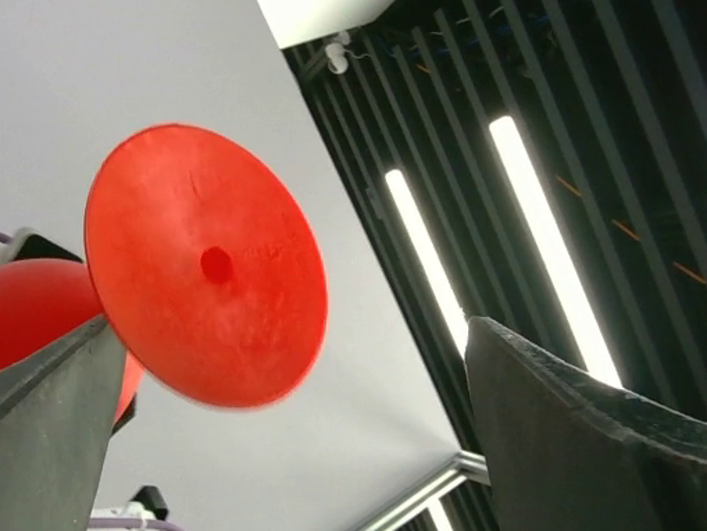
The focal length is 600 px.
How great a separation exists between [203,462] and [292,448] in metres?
0.14

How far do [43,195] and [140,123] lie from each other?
0.590ft

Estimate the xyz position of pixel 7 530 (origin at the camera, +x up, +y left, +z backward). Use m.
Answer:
(-0.040, 0.052, -0.086)

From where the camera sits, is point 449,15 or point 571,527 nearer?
point 571,527

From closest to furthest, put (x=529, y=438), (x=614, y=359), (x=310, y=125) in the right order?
1. (x=529, y=438)
2. (x=310, y=125)
3. (x=614, y=359)

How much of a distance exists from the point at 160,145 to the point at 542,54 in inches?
80.86

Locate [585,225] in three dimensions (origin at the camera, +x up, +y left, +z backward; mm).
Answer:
(139, -800, -2153)

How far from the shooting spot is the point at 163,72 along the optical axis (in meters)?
0.91

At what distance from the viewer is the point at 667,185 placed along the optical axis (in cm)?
179.6

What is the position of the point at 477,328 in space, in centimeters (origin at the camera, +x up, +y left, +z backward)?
(-1.5, -2.8, -14.3)

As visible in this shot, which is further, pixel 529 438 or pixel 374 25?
pixel 374 25

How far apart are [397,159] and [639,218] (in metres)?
1.05

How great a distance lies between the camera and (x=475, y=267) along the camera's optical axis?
8.423ft

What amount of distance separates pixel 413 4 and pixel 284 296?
2.38 meters

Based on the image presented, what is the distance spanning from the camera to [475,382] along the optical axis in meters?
0.14

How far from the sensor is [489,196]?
7.867ft

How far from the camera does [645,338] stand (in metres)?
2.01

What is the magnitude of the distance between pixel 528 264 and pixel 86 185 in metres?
1.88

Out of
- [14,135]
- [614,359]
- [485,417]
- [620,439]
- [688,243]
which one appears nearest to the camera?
[620,439]

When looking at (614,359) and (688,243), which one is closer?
(688,243)

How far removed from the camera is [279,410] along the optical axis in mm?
938

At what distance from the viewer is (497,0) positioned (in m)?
2.10

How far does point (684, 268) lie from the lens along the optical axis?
6.273 feet
